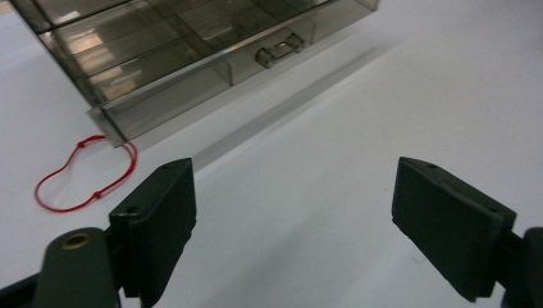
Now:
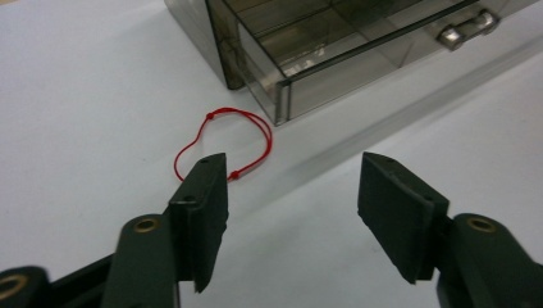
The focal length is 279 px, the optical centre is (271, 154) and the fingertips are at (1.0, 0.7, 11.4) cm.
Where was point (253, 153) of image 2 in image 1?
[117, 173]
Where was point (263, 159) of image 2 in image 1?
[125, 178]
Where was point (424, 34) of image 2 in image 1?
[242, 56]
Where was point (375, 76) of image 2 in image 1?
[208, 94]
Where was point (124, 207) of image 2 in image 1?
out of view
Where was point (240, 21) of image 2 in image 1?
[74, 61]
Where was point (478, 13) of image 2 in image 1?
[287, 37]
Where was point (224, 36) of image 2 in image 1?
[76, 75]
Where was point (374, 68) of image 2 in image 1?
[204, 88]
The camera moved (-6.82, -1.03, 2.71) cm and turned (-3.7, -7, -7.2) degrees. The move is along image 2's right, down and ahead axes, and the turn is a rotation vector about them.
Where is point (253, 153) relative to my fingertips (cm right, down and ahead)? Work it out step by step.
Match in image 1: (117, 173)
Lens distortion: small
With the camera's turn undone = (117, 173) rotated by (3.7, 7, 7.2) degrees = (159, 138)
Shift in x = 159 - 253 = -94 px
Pixels from centre = 159 - 271 = -112 px
Depth = (focal length * move right - pixels from centre * move ahead) / shift = (279 * (-6.82) - (-112) * 2.71) / (-94) = (-1902.78 - (-303.52)) / (-94) = -1599.26 / (-94) = 17.0 cm
Right of the camera = (x - centre x) * depth / focal length = (253 - 271) * 17.0 / 279 = -1.1 cm
Down from the camera = (y - centre y) * depth / focal length = (153 - 154) * 17.0 / 279 = -0.1 cm
From the fingertips = (right, down, depth) - fingertips = (-1.1, -0.1, 17.0) - (1.0, 0.7, 11.4) = (-2.1, -0.8, 5.6) cm
Between the fingers? no
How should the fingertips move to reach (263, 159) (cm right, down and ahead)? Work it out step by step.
Match in image 1: (125, 178)
Lens distortion: small
With the camera's turn undone = (125, 178) rotated by (3.7, 7, 7.2) degrees = (165, 144)
Shift in x = 165 - 263 = -98 px
Pixels from centre = 165 - 271 = -106 px
Depth = (focal length * move right - pixels from centre * move ahead) / shift = (279 * (-6.82) - (-106) * 2.71) / (-98) = (-1902.78 - (-287.26)) / (-98) = -1615.52 / (-98) = 16.5 cm
Right of the camera = (x - centre x) * depth / focal length = (263 - 271) * 16.5 / 279 = -0.5 cm
Down from the camera = (y - centre y) * depth / focal length = (159 - 154) * 16.5 / 279 = 0.3 cm
From the fingertips = (right, down, depth) - fingertips = (-0.5, 0.3, 16.5) - (1.0, 0.7, 11.4) = (-1.5, -0.4, 5.1) cm
Between the fingers? no
